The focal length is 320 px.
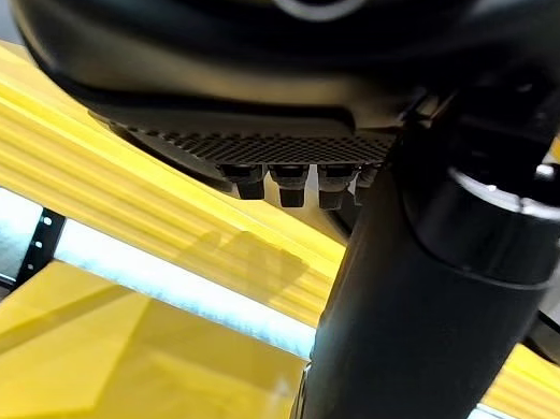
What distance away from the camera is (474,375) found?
0.237 ft

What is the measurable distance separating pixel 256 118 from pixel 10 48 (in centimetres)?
20.1

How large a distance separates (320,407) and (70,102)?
183 mm

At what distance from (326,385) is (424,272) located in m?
0.05

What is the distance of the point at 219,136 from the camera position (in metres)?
0.08

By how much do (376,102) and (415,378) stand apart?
0.07 meters

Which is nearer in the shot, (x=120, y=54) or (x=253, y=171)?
(x=120, y=54)

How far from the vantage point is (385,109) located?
6.4 centimetres

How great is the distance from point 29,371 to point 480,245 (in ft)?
1.91

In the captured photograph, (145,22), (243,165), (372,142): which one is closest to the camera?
(145,22)

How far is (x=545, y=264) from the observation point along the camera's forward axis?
0.06m

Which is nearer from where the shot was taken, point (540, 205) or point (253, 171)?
point (540, 205)

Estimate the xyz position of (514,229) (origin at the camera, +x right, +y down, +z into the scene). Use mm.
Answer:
(45, 4, 59)

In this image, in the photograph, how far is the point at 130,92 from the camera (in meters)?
0.07

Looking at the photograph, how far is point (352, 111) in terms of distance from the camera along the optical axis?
6.6 centimetres

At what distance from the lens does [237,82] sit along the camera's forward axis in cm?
6.2

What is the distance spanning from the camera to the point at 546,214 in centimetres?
5.7

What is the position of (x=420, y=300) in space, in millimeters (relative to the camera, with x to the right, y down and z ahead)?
(32, 21, 71)

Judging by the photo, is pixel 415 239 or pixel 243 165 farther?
pixel 243 165

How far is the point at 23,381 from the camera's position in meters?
0.44

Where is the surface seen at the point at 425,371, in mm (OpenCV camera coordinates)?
(36, 40, 76)

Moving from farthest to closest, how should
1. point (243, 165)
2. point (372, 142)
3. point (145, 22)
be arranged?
1. point (243, 165)
2. point (372, 142)
3. point (145, 22)

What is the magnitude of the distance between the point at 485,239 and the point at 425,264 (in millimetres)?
13
